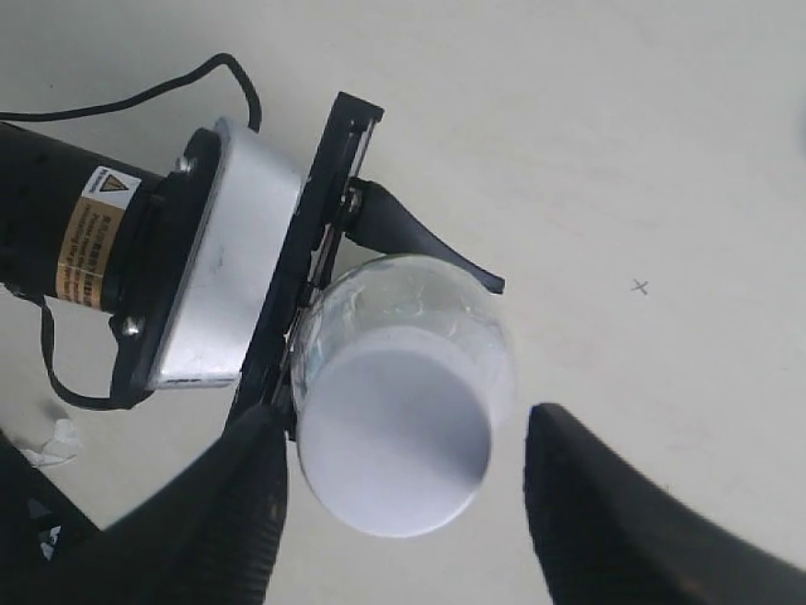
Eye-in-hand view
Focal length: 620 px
* **sensor-to-cap distance:** 12.3 cm
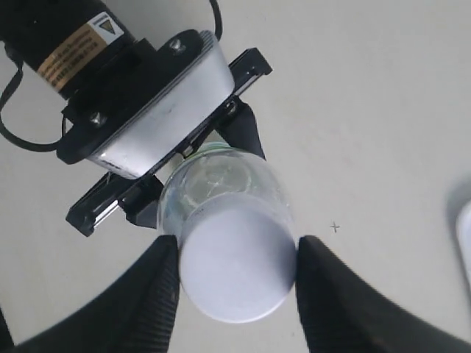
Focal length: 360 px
* **sensor-to-white cap @ (236, 264) distance:** 9.8 cm
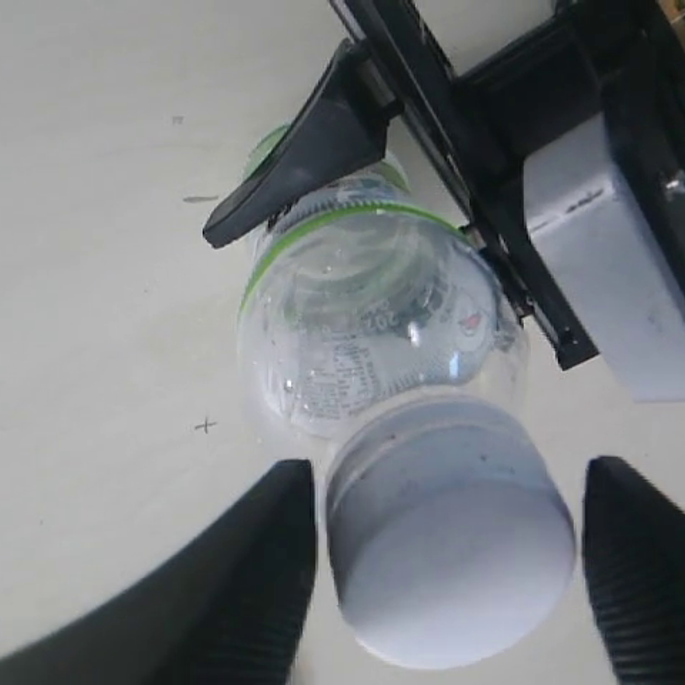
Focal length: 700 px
* **sensor-to-white bottle cap @ (454, 548) distance:** 11.1 cm
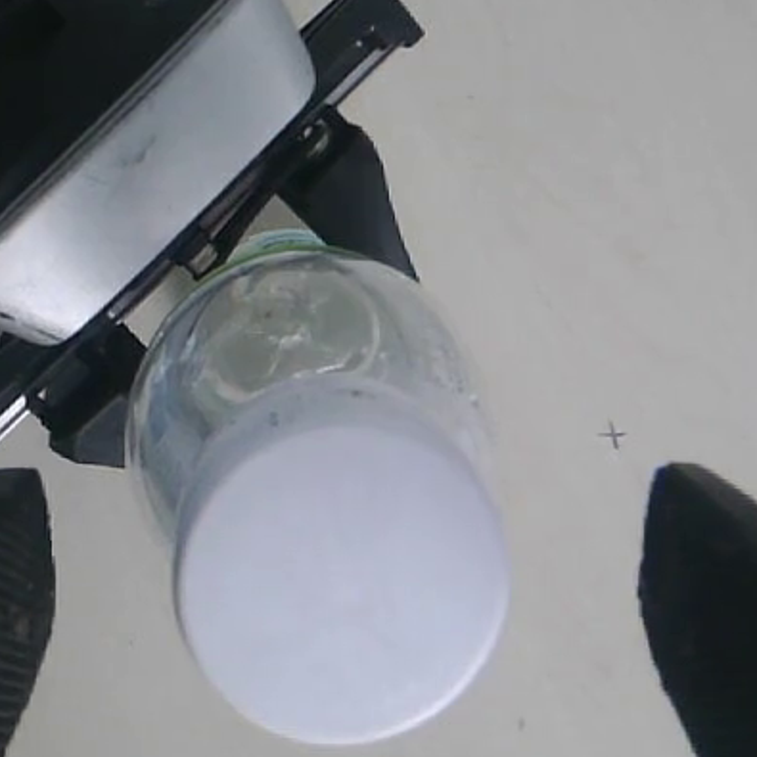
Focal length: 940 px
* **sensor-to-bottle cap @ (340, 587) distance:** 11.2 cm
